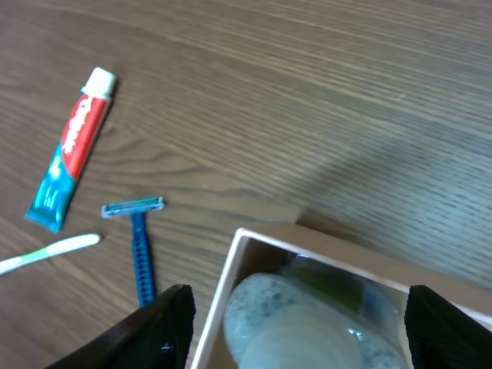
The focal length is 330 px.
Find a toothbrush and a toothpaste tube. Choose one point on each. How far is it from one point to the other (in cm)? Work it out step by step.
Toothbrush: pixel (82, 241), depth ≈ 27.9 cm
Toothpaste tube: pixel (47, 210), depth ≈ 28.6 cm
Difference in the image plane ≈ 4.4 cm
Depth difference = 28.6 - 27.9 = 0.7 cm
Total distance = sqrt(difference in the image plane^2 + depth difference^2) = sqrt(4.4^2 + 0.7^2) = 4.5 cm
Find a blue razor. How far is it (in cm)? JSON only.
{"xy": [134, 208], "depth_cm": 26.8}
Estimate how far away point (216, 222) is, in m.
0.261
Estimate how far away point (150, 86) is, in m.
0.289
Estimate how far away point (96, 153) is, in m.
0.295
